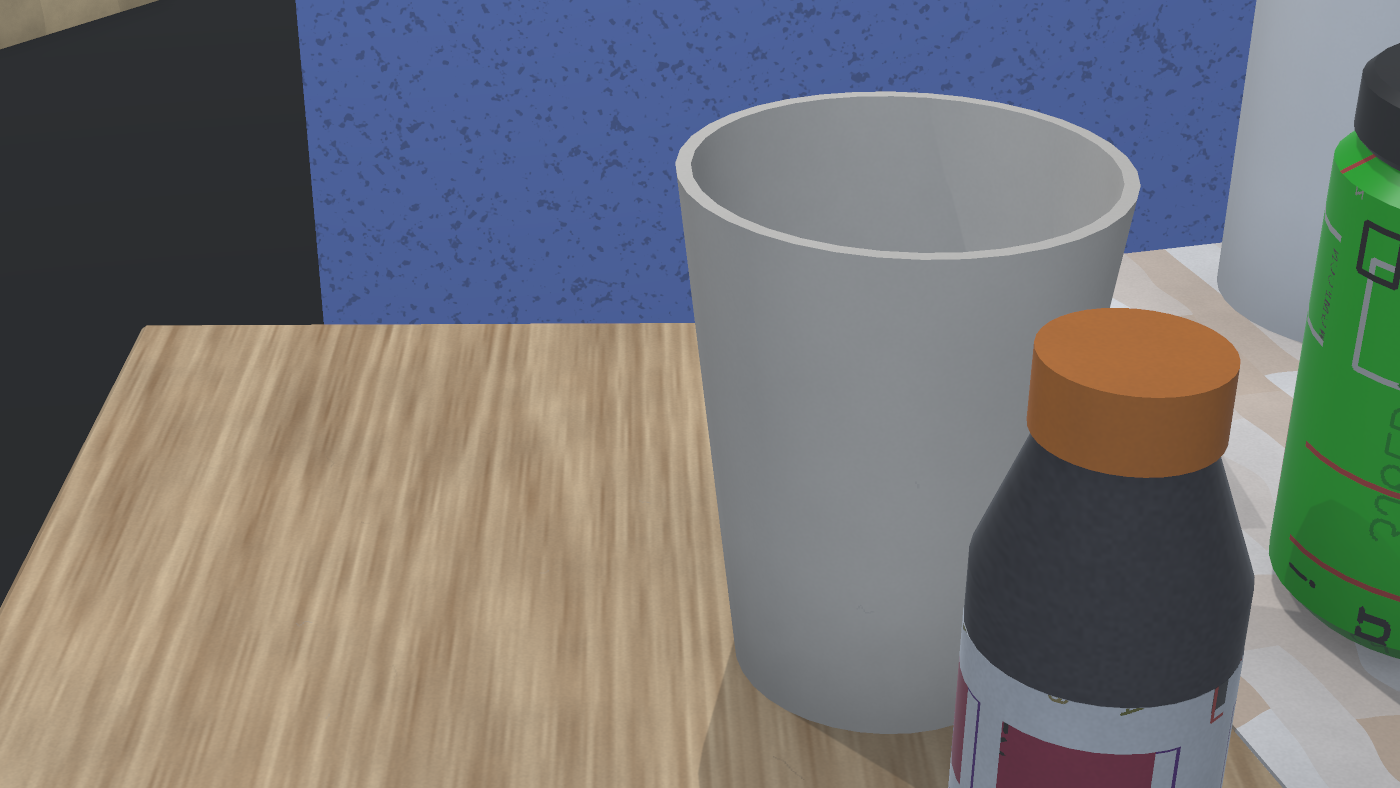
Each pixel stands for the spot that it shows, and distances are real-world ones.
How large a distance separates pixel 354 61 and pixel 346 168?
53mm

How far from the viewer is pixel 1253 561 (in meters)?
0.463

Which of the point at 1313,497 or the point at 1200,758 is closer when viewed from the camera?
the point at 1200,758

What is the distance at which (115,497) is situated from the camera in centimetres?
48.7

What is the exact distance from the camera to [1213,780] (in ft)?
1.022

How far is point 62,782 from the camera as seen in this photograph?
0.389 meters

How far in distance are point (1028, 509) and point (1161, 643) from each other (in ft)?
0.090

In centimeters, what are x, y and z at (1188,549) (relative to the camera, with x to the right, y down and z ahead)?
(7.2, 2.3, 29.0)

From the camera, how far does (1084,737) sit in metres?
0.299

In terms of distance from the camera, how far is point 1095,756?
0.983 feet

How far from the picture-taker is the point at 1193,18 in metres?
0.910

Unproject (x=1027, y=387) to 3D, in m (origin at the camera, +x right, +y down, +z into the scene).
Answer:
(0.060, -0.001, 0.364)

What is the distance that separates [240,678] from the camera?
0.421 metres

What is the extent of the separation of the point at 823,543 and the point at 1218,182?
0.624 metres

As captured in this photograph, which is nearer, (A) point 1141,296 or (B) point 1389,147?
(B) point 1389,147

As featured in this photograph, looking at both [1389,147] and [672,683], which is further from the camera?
[672,683]

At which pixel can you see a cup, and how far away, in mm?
[878, 367], 355 mm

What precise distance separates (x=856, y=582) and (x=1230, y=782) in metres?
0.086
